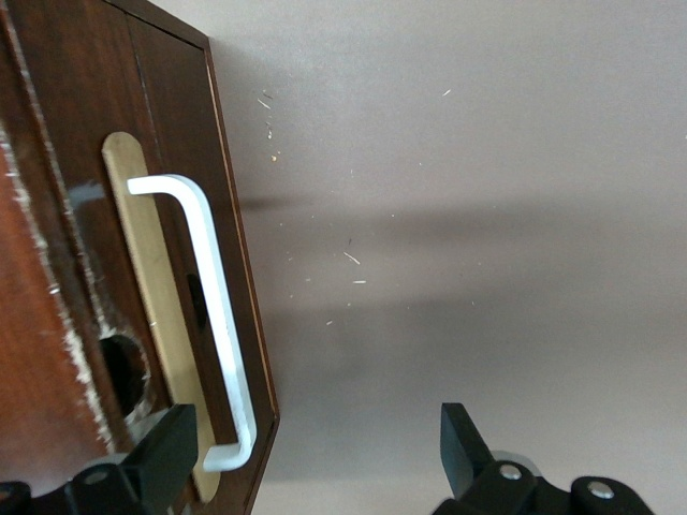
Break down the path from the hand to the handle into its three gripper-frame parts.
54mm to the left, 51mm down, 60mm forward
